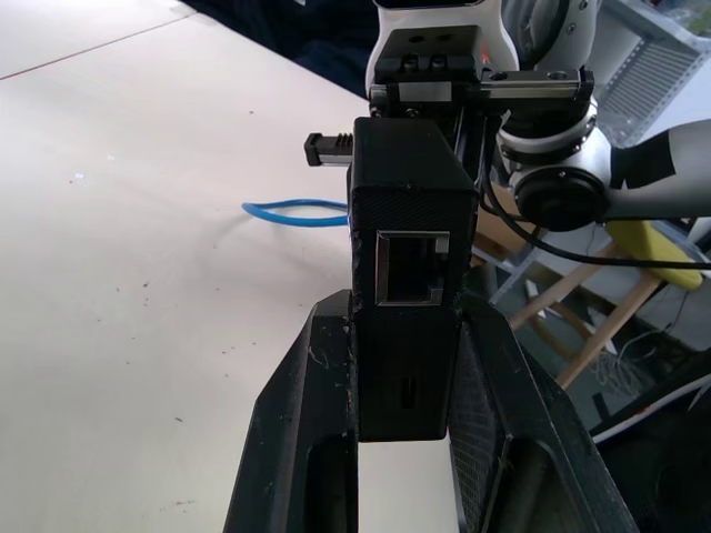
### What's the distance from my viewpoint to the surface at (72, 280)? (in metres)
0.220

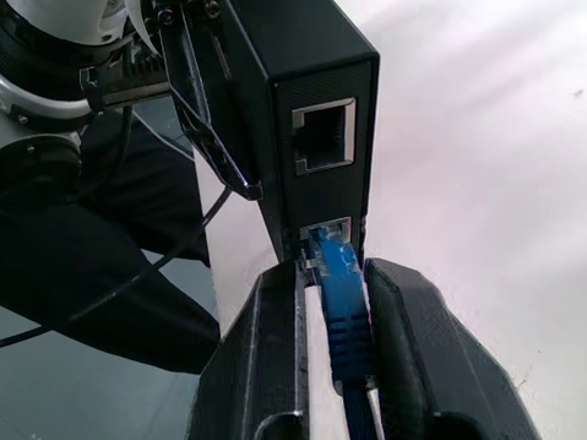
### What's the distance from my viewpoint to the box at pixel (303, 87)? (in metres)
0.085

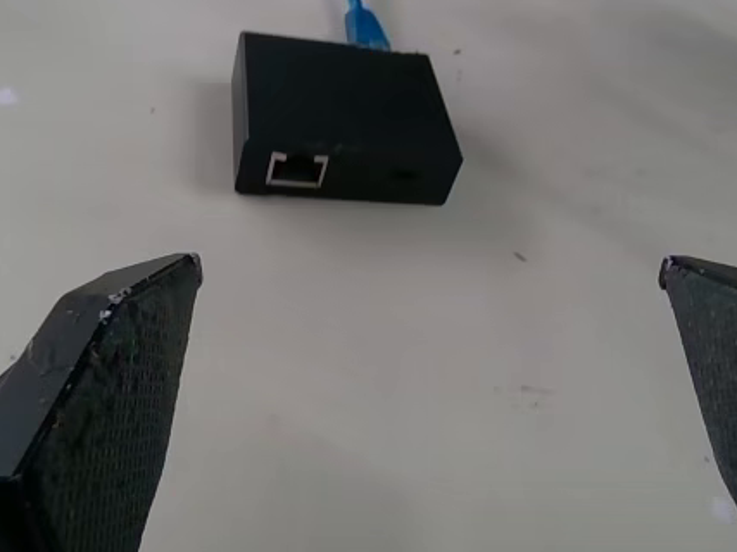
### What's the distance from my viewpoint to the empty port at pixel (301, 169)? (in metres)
0.170

